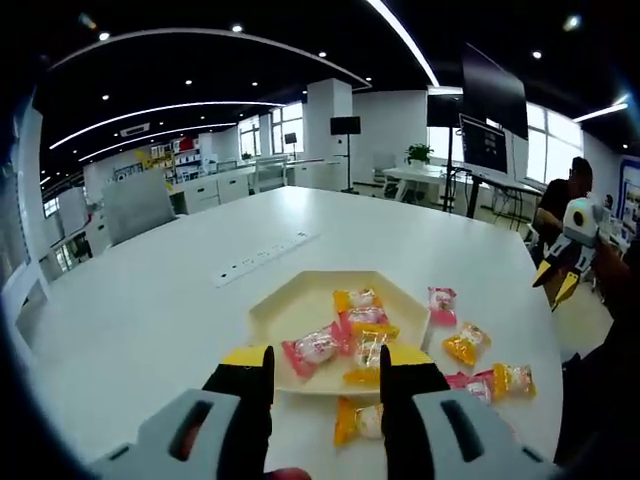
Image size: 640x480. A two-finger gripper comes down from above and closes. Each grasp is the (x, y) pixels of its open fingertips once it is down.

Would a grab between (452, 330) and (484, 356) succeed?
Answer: Yes

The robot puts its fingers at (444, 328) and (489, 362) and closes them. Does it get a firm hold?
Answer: Yes

